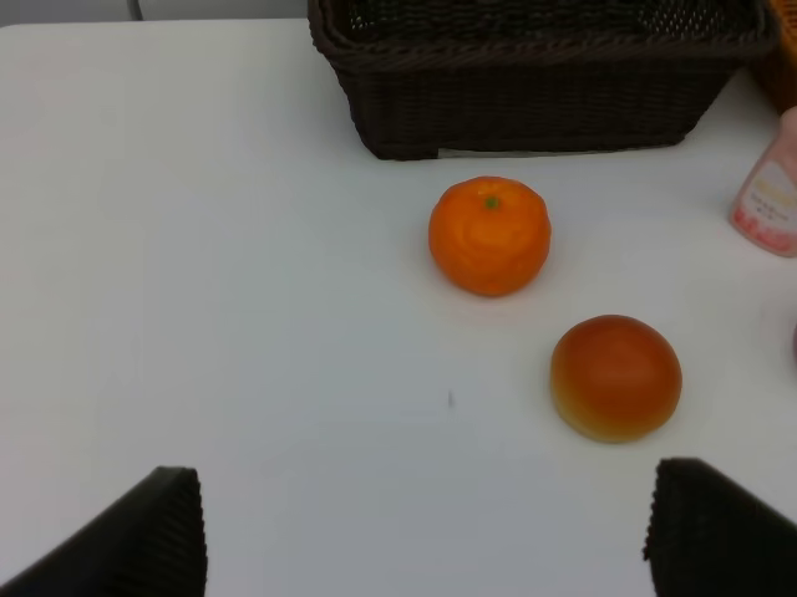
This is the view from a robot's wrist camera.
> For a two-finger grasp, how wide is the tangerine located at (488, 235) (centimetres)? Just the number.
6.8
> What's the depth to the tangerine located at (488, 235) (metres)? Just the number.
0.412
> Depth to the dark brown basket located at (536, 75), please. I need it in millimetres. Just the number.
443
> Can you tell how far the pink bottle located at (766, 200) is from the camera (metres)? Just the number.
0.437
